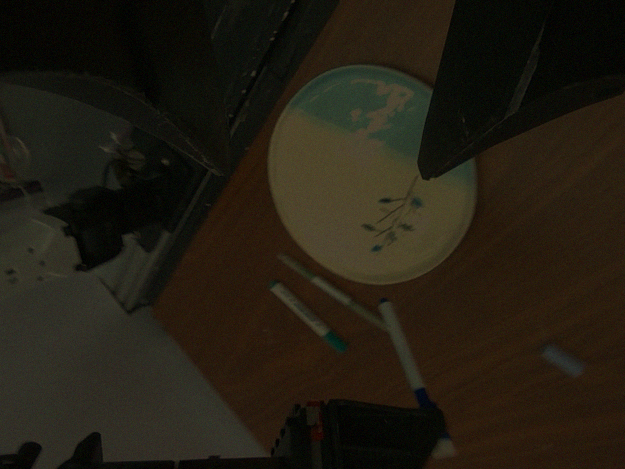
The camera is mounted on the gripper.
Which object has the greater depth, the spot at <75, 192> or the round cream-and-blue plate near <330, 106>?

The spot at <75, 192>, by depth.

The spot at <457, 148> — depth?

Close to 108 mm.

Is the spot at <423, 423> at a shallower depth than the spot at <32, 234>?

Yes

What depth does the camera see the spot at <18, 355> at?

The spot at <18, 355> sits about 602 mm away.

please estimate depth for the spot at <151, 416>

Close to 655 mm.

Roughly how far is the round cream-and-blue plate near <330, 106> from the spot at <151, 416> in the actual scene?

I get 607 mm.

